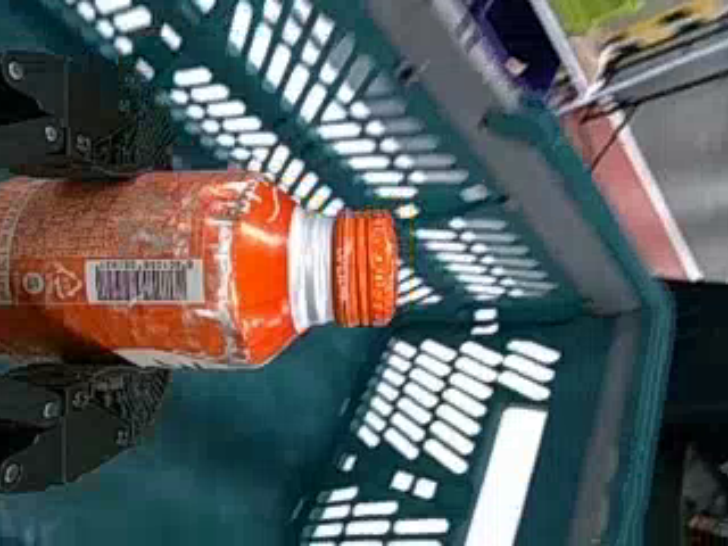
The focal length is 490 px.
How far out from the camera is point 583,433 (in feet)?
0.95

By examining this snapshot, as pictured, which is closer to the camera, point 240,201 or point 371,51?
point 240,201

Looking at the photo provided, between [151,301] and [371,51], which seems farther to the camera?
[371,51]

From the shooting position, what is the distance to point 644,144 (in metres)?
3.06

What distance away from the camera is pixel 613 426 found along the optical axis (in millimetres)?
280

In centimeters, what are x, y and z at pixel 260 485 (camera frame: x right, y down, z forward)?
(-8.3, 17.0, 39.0)

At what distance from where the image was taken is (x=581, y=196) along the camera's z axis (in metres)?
0.26

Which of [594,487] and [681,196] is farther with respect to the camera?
[681,196]

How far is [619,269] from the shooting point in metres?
0.29

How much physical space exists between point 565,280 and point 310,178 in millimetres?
180

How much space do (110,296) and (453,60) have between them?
0.17 meters

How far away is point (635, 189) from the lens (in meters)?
3.14

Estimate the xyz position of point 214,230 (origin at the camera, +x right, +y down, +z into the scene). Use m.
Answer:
(-0.043, -0.012, 0.139)

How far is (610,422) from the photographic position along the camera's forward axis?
0.28 m

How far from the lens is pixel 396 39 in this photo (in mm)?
219

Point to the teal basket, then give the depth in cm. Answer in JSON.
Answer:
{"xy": [649, 376], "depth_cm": 28.6}

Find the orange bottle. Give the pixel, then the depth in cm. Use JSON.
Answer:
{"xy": [92, 214], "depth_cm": 14.9}

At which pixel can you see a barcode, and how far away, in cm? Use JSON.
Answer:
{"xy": [146, 280], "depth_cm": 14.1}

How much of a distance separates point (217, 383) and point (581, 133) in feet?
8.94

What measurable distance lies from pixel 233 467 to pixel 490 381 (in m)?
0.21
